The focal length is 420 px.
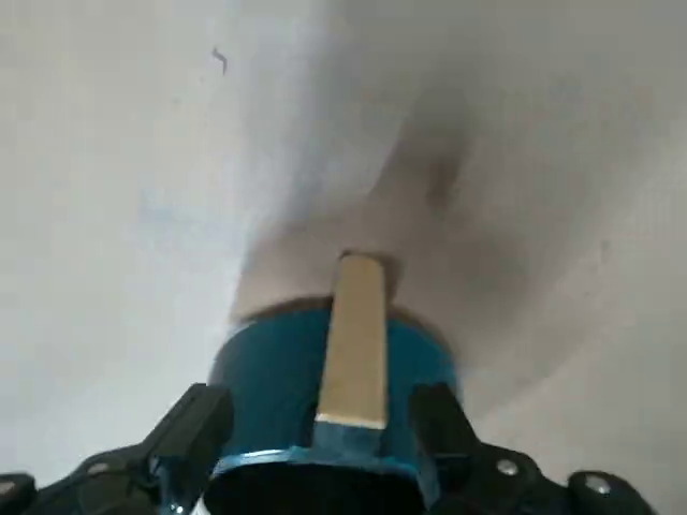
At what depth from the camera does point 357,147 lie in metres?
0.24

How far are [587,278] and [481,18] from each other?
0.645 feet

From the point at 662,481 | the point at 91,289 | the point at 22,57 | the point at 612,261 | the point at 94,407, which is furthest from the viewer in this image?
the point at 662,481

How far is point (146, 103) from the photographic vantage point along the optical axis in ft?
0.74

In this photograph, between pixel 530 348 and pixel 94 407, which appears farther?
pixel 94 407

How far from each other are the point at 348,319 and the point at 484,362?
0.594 feet

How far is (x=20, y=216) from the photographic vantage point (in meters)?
0.28

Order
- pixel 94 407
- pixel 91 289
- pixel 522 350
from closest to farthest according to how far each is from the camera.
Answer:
1. pixel 91 289
2. pixel 522 350
3. pixel 94 407

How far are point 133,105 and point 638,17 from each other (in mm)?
255

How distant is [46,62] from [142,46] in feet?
0.18

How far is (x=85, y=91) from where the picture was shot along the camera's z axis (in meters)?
0.22

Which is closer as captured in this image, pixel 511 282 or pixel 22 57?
pixel 22 57

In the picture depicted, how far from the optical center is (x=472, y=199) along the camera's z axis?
0.26 metres

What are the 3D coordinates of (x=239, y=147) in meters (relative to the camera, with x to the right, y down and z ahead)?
(-0.062, -0.067, 0.242)

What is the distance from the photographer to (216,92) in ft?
0.73

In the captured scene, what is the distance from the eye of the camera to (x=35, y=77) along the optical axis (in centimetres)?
22.0

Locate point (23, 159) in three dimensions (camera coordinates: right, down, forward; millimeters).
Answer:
(-200, -63, 254)

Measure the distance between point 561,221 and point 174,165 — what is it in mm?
246

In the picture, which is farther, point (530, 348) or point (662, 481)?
point (662, 481)

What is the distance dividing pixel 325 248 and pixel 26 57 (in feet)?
0.64

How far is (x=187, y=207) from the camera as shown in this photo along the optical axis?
0.27 metres

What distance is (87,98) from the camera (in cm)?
22.7

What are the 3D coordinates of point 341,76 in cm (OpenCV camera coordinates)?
(-0.3, -9.5, 21.2)
